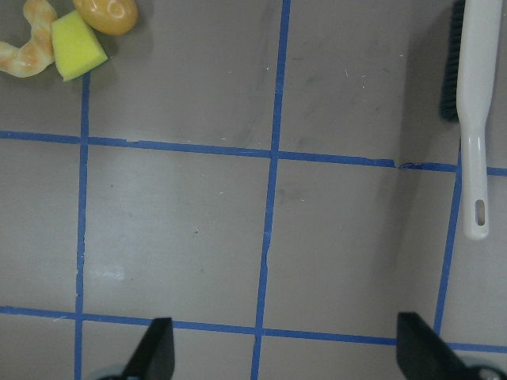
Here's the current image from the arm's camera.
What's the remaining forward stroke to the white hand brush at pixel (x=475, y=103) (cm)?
25.9
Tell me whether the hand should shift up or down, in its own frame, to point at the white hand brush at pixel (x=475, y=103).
up
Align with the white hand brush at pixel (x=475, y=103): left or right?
right
